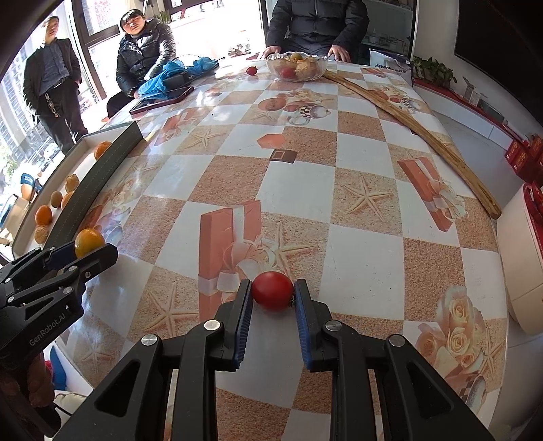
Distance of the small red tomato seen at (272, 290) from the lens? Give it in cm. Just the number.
10.8
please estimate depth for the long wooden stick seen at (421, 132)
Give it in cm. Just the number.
20.5
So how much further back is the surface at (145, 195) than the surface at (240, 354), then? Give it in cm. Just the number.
12.0
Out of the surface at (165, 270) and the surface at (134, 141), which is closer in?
surface at (165, 270)
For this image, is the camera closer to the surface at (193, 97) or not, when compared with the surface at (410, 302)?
no
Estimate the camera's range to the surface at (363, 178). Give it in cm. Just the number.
17.7
